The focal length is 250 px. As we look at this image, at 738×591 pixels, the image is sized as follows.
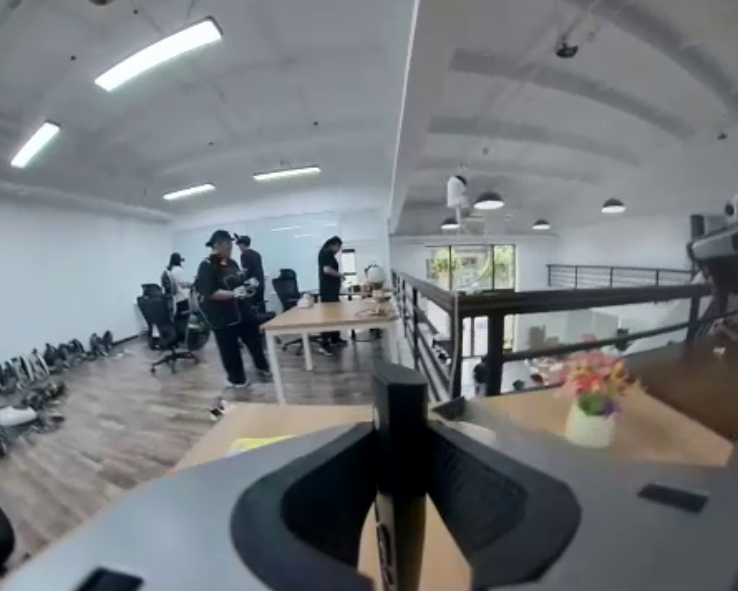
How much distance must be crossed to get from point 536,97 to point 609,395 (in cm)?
444.6

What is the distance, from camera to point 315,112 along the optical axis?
3.56m

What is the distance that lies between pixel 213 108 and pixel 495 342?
4.70m

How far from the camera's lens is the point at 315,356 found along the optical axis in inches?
128.26

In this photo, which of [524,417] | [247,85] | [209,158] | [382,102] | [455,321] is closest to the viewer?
[524,417]

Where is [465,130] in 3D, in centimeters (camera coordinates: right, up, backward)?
(170.3, 304.6, -388.7)

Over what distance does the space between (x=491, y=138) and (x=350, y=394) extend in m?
4.96

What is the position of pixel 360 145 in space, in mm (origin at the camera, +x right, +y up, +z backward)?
(-211, 3032, -4630)

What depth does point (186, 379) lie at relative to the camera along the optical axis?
255.6 cm

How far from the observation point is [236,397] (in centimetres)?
217.4

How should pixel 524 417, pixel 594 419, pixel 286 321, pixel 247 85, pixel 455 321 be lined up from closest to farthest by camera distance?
pixel 594 419 → pixel 524 417 → pixel 455 321 → pixel 286 321 → pixel 247 85

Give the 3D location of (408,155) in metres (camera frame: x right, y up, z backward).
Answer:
(0.358, 1.333, -2.169)

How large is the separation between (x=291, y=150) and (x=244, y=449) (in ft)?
17.65

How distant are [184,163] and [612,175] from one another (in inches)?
394.74

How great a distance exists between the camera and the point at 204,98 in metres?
2.75

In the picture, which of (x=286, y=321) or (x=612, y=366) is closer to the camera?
(x=612, y=366)

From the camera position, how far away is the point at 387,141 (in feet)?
14.91

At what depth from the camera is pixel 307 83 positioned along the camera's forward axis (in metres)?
2.84

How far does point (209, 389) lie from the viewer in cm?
234.2

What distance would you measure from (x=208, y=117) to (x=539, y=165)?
6766 millimetres

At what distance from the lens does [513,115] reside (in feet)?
10.78

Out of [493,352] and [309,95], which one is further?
[309,95]

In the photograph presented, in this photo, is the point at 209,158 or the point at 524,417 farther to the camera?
the point at 209,158
